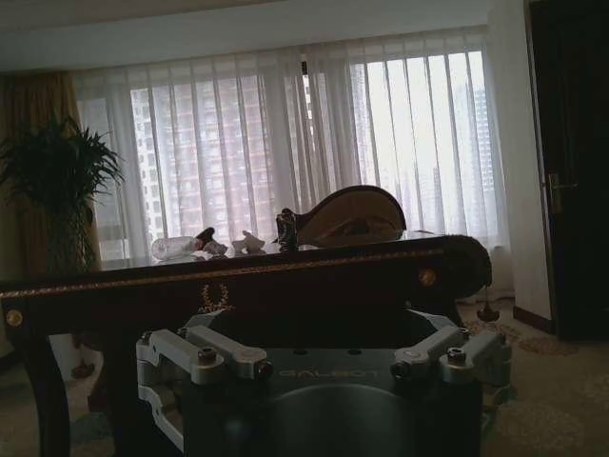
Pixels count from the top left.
From the camera's point of view, is the spot at (x=276, y=199) more than 6ft away? (yes/no)
Answer: yes
How far off is the spot at (x=276, y=199) from the spot at (x=324, y=29) in feet?
Answer: Looks like 4.3ft.
When you look at this photo, can you tell me which of the two, the spot at (x=206, y=25) or the spot at (x=197, y=124), is positioned farther away from the camera that took it?
Answer: The spot at (x=197, y=124), it's more distant.
How far does the spot at (x=352, y=307) lie from the point of view of this shot in feet?
Answer: About 3.0ft.
Please determine how far apart the spot at (x=197, y=124) and the spot at (x=434, y=170) are. Answer in feet.
Answer: It comes to 6.6ft.
Between the spot at (x=352, y=307) and the spot at (x=484, y=18), what's the distance in feet?
Answer: roughly 9.4ft
What's the distance to the spot at (x=434, y=170) from the camera position in feet?
Answer: Close to 10.1ft.
